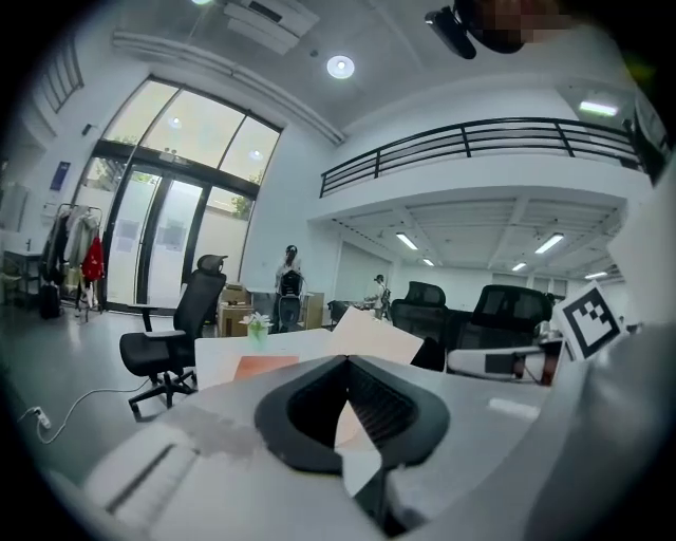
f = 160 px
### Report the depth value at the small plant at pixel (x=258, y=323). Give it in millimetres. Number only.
526

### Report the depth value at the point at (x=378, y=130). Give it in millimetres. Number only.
2641

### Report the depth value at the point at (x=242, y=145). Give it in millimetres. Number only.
2394

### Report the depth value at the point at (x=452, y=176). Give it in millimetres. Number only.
1518

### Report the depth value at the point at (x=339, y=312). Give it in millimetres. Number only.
3696

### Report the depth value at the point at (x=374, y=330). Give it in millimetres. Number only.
400

